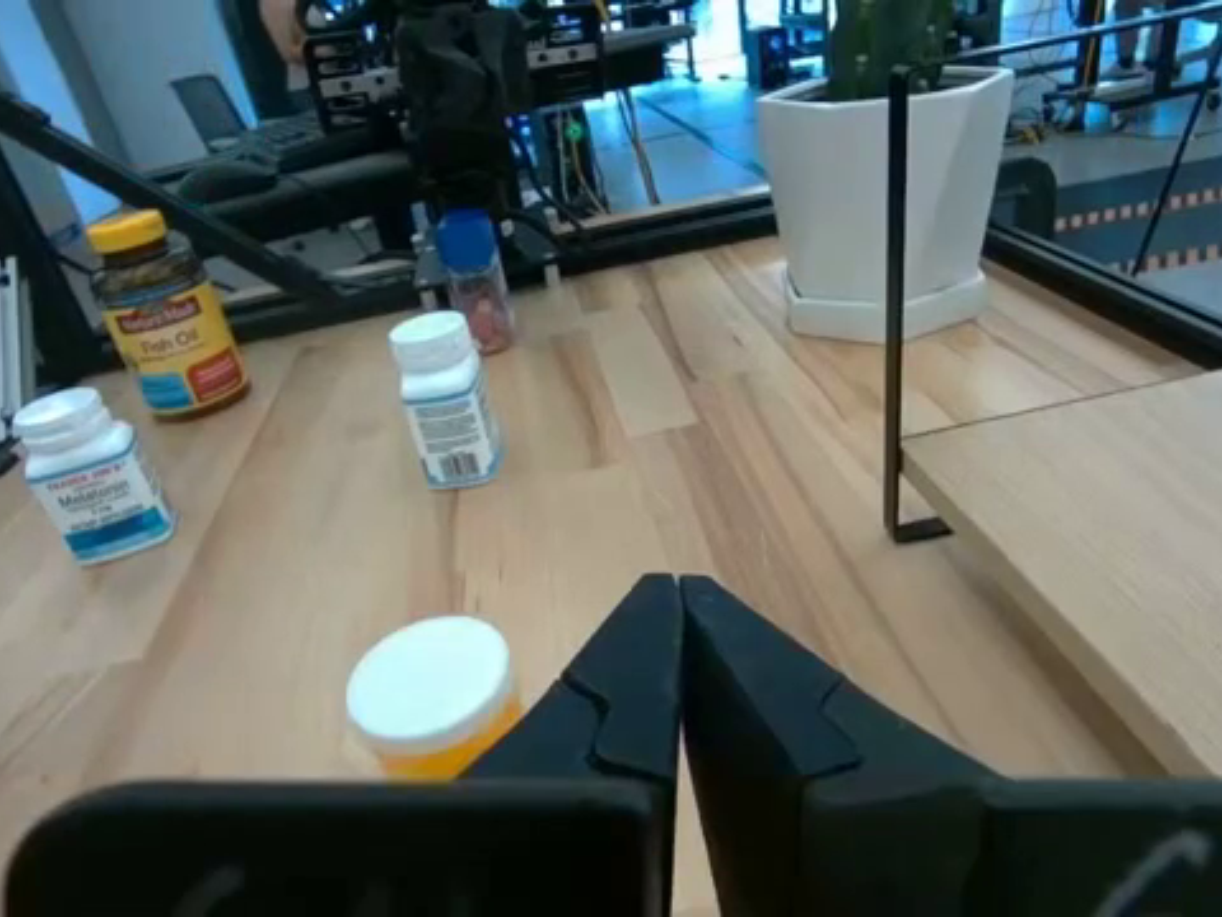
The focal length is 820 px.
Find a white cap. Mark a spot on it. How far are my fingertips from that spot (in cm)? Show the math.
Where the fingertips would meet: at (683, 605), depth ≈ 10.9 cm
White cap: at (434, 686), depth ≈ 21.6 cm
Forward = object depth - fingertip depth = 21.6 - 10.9 = 10.7 cm
Right of the fingertips ≈ -5.5 cm
Down from the fingertips ≈ 4.0 cm
Total distance = sqrt(forward^2 + right^2 + down^2) = sqrt(10.7^2 + (-5.5)^2 + 4.0^2) = 12.7 cm
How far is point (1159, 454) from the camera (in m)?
0.286
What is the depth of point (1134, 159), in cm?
319.1
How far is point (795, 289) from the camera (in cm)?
54.0
